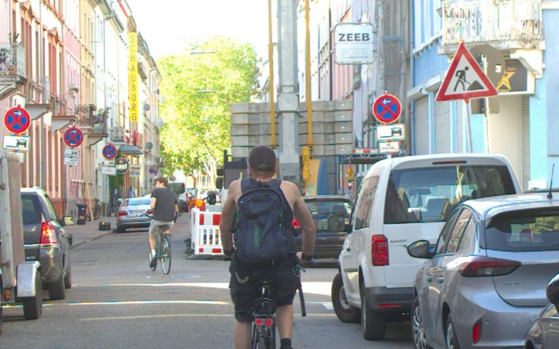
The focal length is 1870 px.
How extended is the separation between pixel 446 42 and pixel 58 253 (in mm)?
23393

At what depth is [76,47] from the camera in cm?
7784

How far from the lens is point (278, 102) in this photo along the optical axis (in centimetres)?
4953

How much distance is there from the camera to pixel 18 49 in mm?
52502

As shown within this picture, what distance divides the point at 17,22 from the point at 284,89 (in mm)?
11515

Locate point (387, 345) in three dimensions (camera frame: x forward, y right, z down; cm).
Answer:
(1850, 106, 169)

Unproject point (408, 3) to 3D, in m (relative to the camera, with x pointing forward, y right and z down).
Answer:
(58.38, 3.99, -5.27)

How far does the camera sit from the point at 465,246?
14891 mm

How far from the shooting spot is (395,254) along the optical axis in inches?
724

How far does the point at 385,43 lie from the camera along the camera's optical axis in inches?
2029

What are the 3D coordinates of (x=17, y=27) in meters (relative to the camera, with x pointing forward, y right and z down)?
(56.51, -7.90, -4.44)

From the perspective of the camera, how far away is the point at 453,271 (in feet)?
48.8

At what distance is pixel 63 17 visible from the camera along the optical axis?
239 ft

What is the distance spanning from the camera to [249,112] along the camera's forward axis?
1951 inches
